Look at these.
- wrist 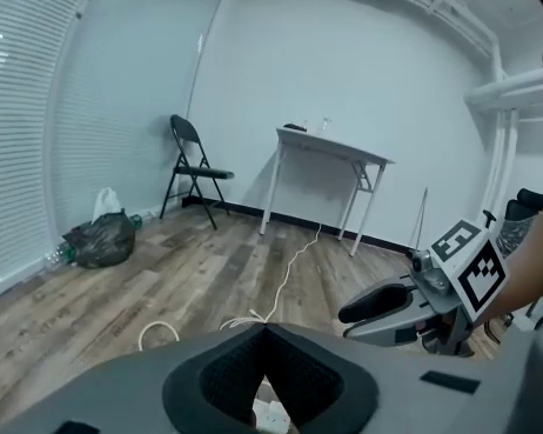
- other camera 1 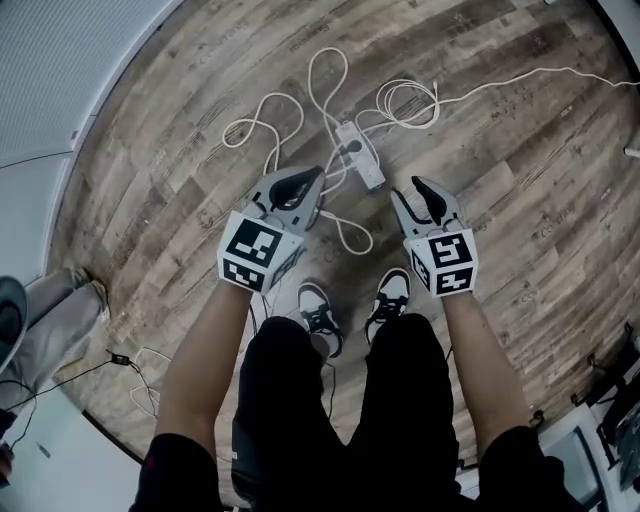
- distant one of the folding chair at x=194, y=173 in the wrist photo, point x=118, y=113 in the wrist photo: The folding chair at x=194, y=173 in the wrist photo.
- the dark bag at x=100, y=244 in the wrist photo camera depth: 0.554 m.
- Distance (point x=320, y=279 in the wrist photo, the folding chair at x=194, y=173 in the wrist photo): 1.063 m.
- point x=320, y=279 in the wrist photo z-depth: 0.905 m.
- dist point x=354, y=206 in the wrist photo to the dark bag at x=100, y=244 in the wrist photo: 1.946 m.
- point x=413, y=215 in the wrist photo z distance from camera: 1.674 m.
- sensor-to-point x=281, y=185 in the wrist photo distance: 1.710 m.
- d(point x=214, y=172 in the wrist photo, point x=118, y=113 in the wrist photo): 0.698 m.
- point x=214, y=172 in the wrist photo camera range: 1.190 m.
